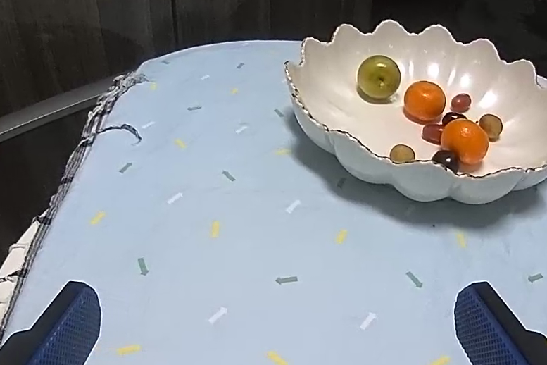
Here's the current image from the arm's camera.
- Tell me how far into the scene the white scalloped bowl at pixel 529,106 sits, measured from the camera. Give it in centimetres.
- 40.8cm.
- For the green apple at pixel 377,79, is its width over 3cm? True or false?
- True.
- What's the distance between the white scalloped bowl at pixel 529,106 and the green apple at pixel 377,79? Give it in centimetres.
- 17.2cm.
- distance from camera to the green apple at pixel 377,79? Give it in centimetres.
- 44.8cm.
- I want to know how far the light blue tablecloth at pixel 268,282 is from the camera. Give it in centimetres.
- 29.1cm.
